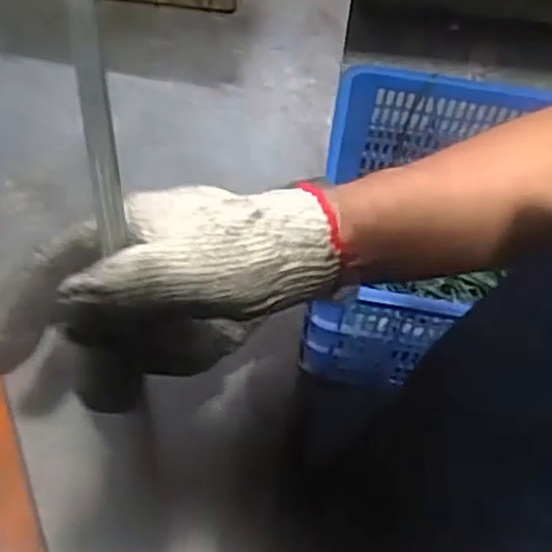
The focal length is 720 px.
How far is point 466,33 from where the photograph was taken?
1.490 metres

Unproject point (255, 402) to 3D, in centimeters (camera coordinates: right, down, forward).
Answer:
(-1.2, 6.9, 41.0)

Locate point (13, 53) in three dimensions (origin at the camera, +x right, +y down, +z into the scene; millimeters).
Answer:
(-201, -171, 529)

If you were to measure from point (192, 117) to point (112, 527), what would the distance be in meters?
0.281

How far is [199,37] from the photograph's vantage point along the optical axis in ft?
1.811

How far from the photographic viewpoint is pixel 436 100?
3.673ft

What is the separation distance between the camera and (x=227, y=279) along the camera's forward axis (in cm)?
28.7

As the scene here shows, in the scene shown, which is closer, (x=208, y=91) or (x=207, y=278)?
(x=207, y=278)

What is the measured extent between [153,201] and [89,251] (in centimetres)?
3.5

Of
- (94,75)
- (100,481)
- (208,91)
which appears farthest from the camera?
(208,91)

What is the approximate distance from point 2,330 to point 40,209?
205 millimetres

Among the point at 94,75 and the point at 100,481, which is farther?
the point at 100,481

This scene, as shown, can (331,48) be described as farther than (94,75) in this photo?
Yes

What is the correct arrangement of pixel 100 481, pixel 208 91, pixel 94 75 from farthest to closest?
pixel 208 91 > pixel 100 481 > pixel 94 75

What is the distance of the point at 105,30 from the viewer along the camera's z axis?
542 mm

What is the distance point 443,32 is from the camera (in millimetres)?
1486

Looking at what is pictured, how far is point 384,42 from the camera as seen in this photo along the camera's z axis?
1.496 meters

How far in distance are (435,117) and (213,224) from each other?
3.057ft

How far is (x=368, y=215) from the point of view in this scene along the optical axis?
0.337m

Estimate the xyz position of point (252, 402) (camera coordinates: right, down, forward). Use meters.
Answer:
(-0.014, 0.069, 0.409)

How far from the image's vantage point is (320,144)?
51.8cm

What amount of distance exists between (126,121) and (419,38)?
114.0 cm

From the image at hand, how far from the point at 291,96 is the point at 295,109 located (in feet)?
0.043
